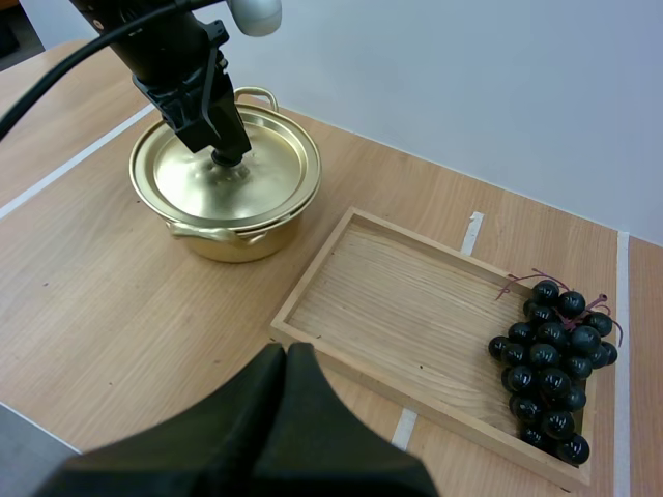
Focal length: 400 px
Question: Distance, the wooden tray seen at (404, 300) to the tabletop seen at (125, 312)?
Answer: around 25.3 centimetres

Question: The surface at (612, 149) — depth?
Answer: around 41.5 centimetres

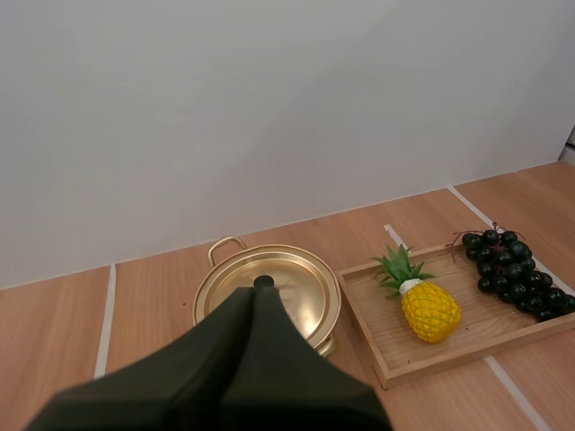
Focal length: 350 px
Question: Distance, the surface at (69, 16) to the pot seen at (303, 292)?
Answer: around 38.5 centimetres

Question: The pot seen at (303, 292) — depth?
Answer: around 40.9 centimetres

